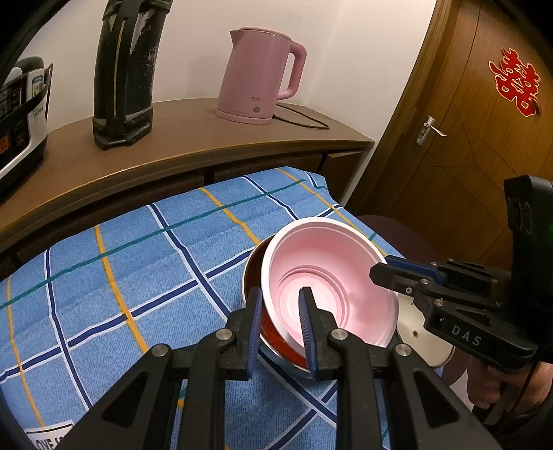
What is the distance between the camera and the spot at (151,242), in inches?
Approximately 8in
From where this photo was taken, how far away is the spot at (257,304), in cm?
Approximately 11cm
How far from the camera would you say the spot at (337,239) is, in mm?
Approximately 182mm
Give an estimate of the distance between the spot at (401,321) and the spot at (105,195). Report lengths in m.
Approximately 0.40m
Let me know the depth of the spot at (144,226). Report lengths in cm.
Approximately 21cm
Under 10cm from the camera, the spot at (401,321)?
No
